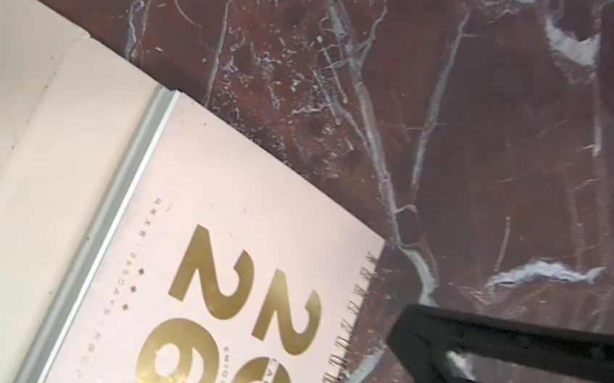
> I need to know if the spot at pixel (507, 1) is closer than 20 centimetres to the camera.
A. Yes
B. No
B.
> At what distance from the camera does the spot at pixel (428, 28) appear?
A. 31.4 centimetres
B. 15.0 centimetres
A.
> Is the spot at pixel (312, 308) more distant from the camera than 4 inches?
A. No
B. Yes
B.
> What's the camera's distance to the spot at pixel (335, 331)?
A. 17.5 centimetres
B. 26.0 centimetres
B.
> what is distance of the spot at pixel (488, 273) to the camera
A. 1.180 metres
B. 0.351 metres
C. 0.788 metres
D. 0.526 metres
B.
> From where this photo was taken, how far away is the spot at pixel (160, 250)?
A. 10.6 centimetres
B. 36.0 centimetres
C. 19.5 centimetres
C.
